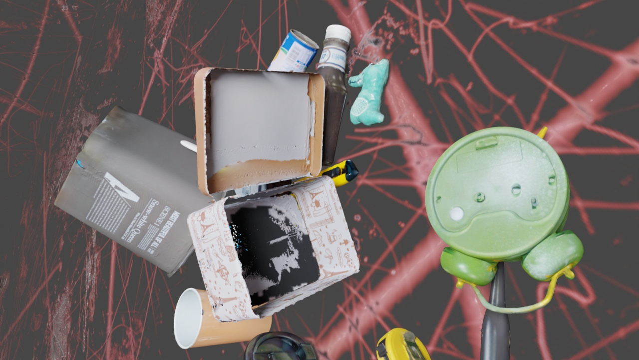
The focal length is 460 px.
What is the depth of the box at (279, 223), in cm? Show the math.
Opposite edges: (223, 68), (260, 318)
Physical span ≈ 29.1 cm
Span in pixels = √((260 − 223)² + (318 − 68)²) = 253 px
Distance = focal length × physical span ÷ span in pixels = 460 × 29.1 ÷ 253 = 52.9 cm
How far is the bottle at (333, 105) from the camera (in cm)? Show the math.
Opposite edges: (335, 24), (325, 168)
Physical span ≈ 20.2 cm
Span in pixels = √((335 − 325)² + (168 − 24)²) = 144 px
Distance = focal length × physical span ÷ span in pixels = 460 × 20.2 ÷ 144 = 64.5 cm
